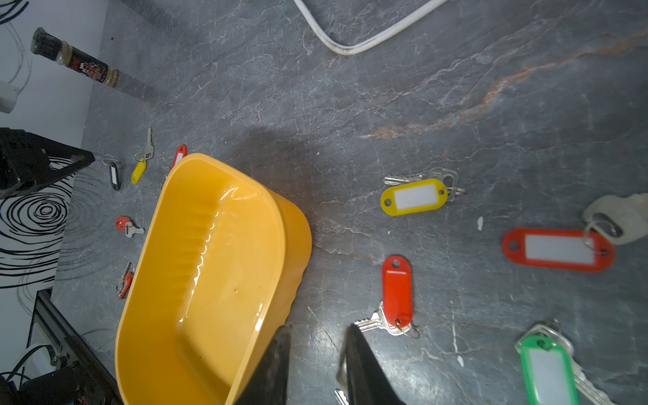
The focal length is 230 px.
the red-tagged key seen at (397, 269) est. width:
0.9 inches.
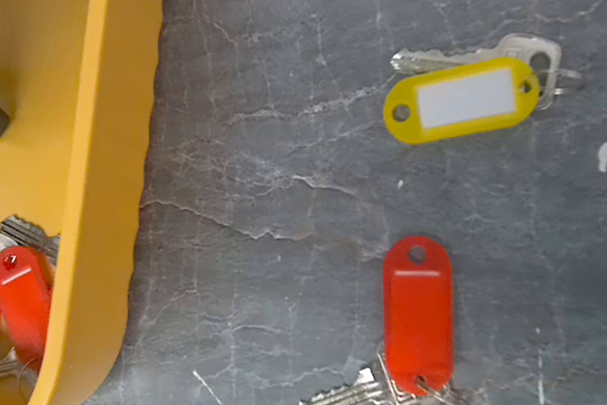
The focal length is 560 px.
the yellow-tagged key seen at (473, 99) est. width:
0.9 inches.
